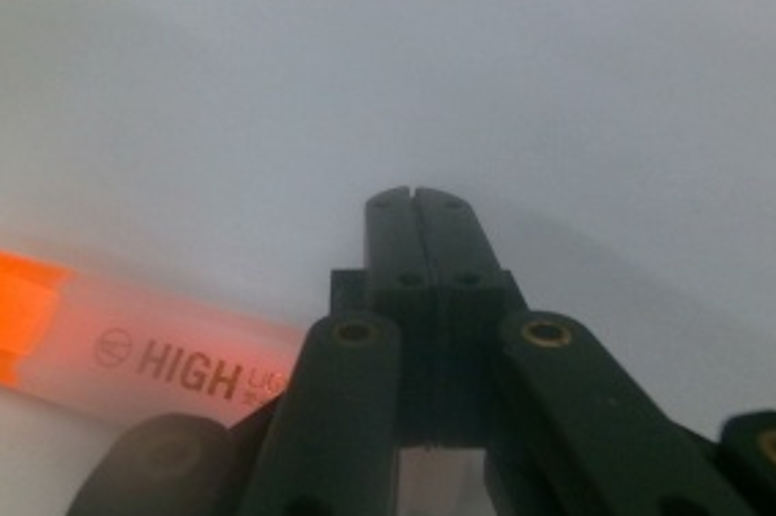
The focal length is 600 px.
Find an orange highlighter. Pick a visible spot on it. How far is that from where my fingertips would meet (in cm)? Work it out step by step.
Where the fingertips would meet: at (406, 235), depth ≈ 11.2 cm
Orange highlighter: at (129, 353), depth ≈ 10.5 cm
Ahead = object depth - fingertip depth = 10.5 - 11.2 = -0.7 cm
Right of the fingertips ≈ -4.9 cm
Down from the fingertips ≈ 2.0 cm
Straight-line distance = √(ahead² + right² + down²) = √((-0.7)² + (-4.9)² + 2.0²) = 5.3 cm
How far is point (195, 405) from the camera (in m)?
0.100
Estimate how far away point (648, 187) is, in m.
0.126
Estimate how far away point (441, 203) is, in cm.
9.7
